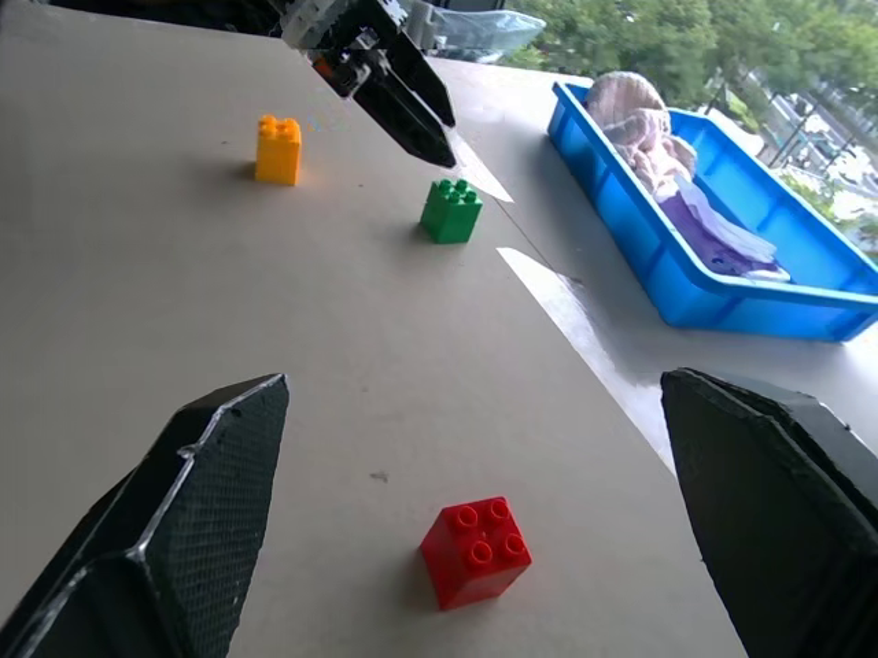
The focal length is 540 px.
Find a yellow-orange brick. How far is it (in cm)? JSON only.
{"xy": [279, 147], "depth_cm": 37.9}
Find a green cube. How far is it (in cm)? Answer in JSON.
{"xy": [453, 209], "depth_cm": 38.7}
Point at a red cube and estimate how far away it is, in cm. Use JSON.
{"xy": [473, 549], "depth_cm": 20.7}
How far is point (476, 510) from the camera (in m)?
0.22
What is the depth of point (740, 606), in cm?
7.4
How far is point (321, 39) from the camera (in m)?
0.31
